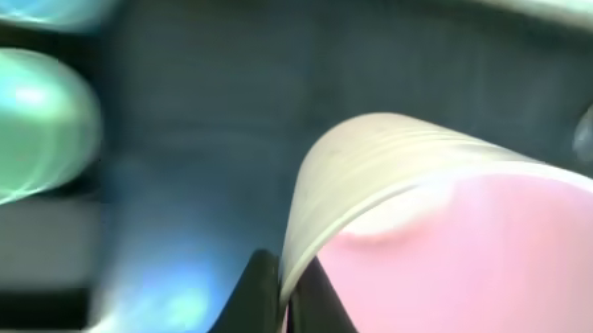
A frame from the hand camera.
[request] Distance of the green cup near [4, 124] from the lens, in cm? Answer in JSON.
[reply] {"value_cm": 21.6}
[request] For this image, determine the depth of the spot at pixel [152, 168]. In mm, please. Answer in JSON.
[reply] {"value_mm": 319}
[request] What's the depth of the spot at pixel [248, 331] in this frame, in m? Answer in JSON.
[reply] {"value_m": 0.067}
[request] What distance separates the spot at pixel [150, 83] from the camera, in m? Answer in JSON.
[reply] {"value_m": 0.314}
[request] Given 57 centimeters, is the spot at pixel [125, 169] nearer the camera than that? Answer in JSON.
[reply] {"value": true}
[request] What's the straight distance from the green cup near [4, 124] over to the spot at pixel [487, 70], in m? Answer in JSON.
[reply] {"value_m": 0.425}
